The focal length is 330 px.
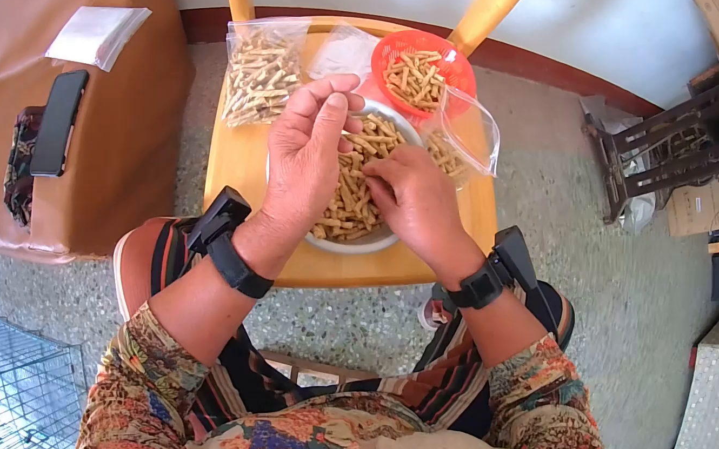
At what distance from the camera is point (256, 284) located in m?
0.266

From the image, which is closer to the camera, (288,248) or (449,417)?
(288,248)

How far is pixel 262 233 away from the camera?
0.256m

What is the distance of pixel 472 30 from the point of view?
1.509ft

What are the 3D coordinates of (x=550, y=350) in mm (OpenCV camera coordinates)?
(204, 140, 299)

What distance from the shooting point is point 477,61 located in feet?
3.295

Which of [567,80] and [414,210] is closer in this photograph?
[414,210]

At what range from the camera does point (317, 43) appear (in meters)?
0.465

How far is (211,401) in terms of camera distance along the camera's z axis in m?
0.318

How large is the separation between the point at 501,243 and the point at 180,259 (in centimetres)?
33.4

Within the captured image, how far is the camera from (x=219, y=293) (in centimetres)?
25.2

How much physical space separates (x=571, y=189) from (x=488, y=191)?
79.3 centimetres

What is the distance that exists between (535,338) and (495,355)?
47 millimetres

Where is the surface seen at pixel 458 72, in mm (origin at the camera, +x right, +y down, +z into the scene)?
(159, -242, 475)

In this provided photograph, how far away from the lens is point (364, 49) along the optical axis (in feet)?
1.613

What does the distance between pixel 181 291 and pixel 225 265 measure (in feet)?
0.171

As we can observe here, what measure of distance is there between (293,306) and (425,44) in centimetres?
66.0

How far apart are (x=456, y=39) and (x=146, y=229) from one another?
1.840 ft

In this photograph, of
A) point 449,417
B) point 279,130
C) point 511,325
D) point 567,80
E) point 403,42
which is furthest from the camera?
point 567,80

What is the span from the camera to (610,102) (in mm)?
1079

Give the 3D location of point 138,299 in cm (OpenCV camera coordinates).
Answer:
(-22.4, 8.1, 27.7)

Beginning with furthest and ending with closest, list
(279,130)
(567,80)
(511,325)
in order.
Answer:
(567,80)
(511,325)
(279,130)
